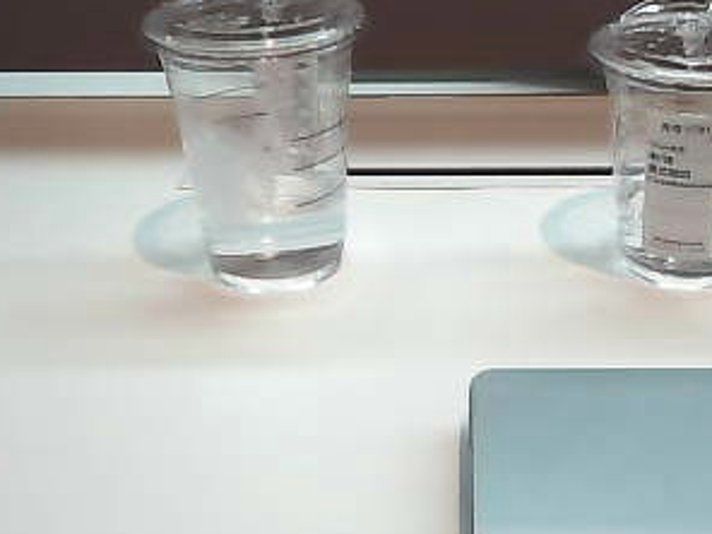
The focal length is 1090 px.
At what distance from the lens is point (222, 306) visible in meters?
0.494

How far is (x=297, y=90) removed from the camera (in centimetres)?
45.3

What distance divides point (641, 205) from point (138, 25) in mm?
392

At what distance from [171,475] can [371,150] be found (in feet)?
1.008

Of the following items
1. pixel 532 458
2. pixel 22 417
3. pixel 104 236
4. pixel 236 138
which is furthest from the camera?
pixel 104 236

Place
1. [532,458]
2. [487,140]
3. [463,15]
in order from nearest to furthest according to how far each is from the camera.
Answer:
1. [532,458]
2. [487,140]
3. [463,15]

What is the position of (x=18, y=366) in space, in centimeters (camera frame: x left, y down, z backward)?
(13.8, 4.1, -46.0)

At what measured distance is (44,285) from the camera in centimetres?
52.3

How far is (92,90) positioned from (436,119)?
24.5cm

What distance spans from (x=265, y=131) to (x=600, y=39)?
0.150 m

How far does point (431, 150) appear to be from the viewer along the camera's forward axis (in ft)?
2.123

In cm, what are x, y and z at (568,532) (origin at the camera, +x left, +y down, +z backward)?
(-6.3, 7.9, -32.3)

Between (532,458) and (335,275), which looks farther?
(335,275)

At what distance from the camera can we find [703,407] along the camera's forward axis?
373 millimetres

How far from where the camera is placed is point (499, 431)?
36.7 centimetres

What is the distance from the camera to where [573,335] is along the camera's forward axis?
0.456m

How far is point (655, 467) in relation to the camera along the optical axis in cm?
34.6

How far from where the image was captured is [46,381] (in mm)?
449

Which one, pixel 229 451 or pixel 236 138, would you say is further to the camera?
pixel 236 138

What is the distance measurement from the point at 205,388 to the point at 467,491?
0.396 ft

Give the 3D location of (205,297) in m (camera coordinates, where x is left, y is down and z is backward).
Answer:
(0.068, 0.014, -0.502)

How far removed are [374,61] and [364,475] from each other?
397mm

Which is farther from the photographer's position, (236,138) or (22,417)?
(236,138)
